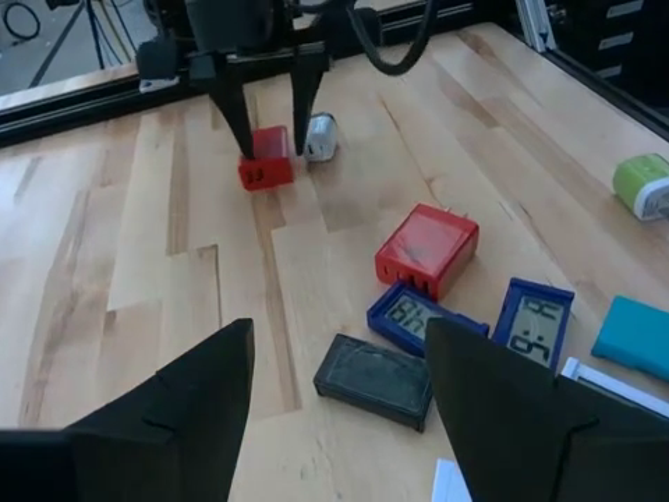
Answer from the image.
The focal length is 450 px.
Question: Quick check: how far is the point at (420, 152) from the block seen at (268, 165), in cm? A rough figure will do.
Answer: 13 cm

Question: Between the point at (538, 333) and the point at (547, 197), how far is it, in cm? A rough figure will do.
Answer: 13 cm

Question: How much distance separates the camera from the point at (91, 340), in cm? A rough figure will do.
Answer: 31 cm

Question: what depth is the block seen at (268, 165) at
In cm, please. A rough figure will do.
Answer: 39 cm

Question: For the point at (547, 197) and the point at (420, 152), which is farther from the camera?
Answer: The point at (420, 152)

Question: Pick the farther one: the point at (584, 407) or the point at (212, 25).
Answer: The point at (212, 25)

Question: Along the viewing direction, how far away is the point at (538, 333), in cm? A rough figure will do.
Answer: 25 cm

